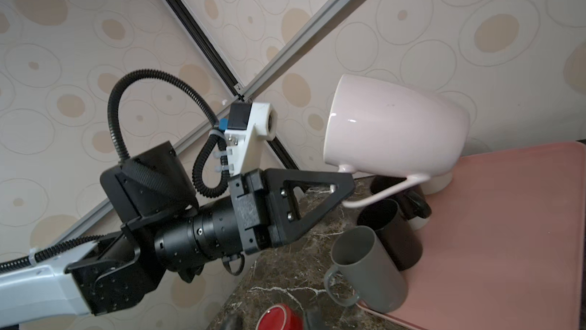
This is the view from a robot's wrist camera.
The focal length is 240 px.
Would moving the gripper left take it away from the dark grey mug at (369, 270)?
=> yep
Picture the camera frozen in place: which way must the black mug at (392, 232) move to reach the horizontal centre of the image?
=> left
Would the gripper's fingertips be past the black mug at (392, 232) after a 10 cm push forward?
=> nope
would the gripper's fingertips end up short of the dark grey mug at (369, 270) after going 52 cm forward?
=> nope
